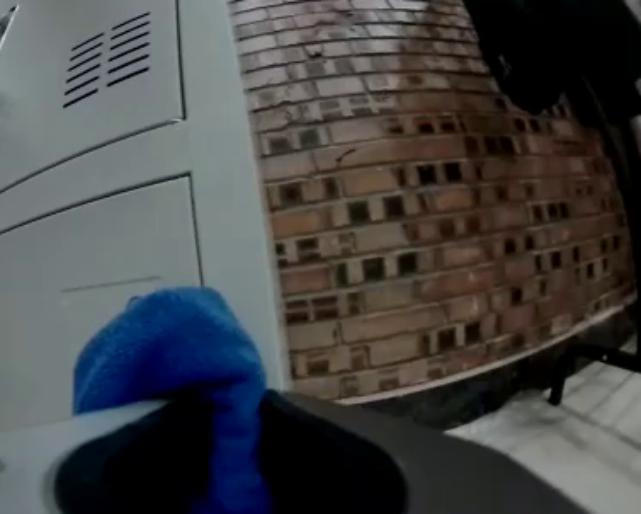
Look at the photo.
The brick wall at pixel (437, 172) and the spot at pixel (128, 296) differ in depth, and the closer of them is the spot at pixel (128, 296).
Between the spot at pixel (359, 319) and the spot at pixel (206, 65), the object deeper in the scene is the spot at pixel (359, 319).
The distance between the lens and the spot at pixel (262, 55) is 55.9 cm.
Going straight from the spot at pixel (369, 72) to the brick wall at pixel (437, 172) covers 29.4 cm.
